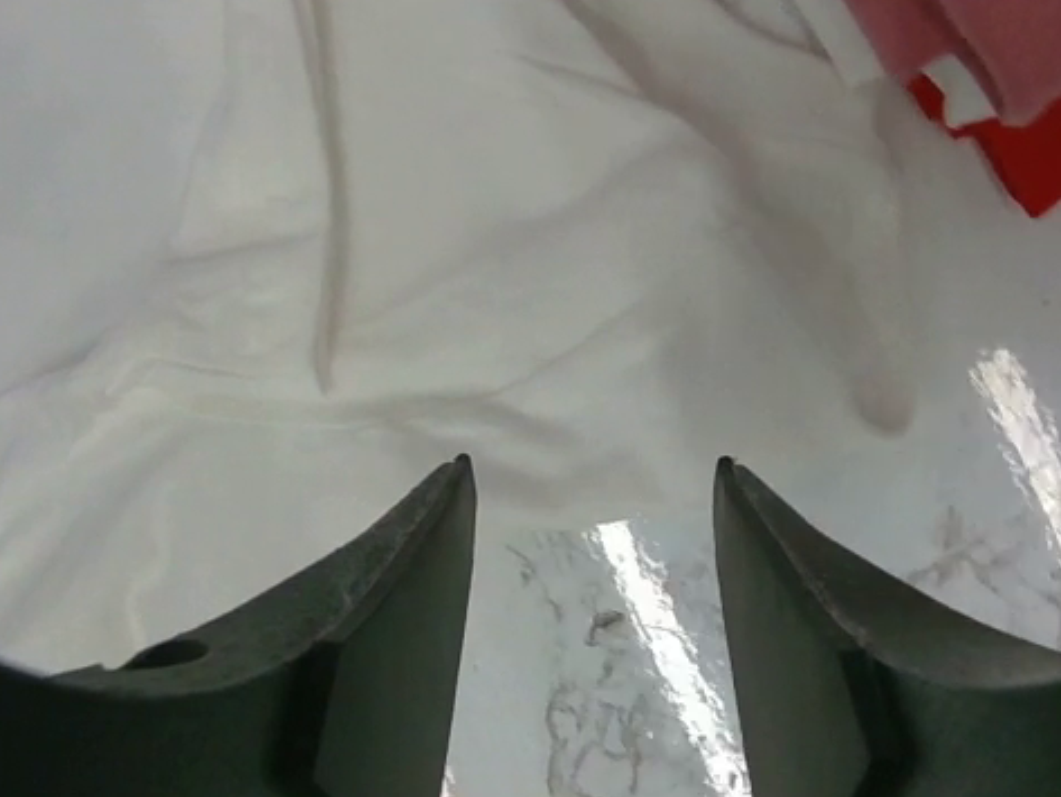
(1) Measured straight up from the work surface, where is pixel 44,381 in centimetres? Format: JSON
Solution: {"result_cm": 0.0}
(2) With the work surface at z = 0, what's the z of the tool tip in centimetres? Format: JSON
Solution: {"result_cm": 8.0}
